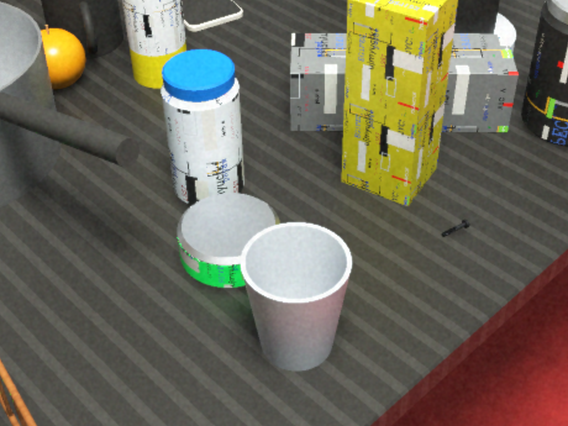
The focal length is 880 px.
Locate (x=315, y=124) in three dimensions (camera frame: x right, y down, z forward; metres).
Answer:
(0.031, -0.087, 0.858)

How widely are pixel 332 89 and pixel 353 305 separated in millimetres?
232

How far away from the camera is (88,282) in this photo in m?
0.72

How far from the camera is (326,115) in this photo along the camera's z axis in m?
0.85

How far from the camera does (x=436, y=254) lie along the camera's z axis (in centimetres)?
73.7

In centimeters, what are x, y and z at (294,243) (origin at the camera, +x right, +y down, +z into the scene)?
(0.8, 2.3, 64.7)

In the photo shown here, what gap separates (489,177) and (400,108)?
0.14 m

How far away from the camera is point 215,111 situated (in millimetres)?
710

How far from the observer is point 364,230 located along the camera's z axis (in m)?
0.76

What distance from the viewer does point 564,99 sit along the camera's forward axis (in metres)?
0.80

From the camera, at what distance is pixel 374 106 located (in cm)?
73.1

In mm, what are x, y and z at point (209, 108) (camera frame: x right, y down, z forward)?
(-60, -85, 707)

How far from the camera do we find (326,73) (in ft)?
2.68

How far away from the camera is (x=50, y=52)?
883 millimetres
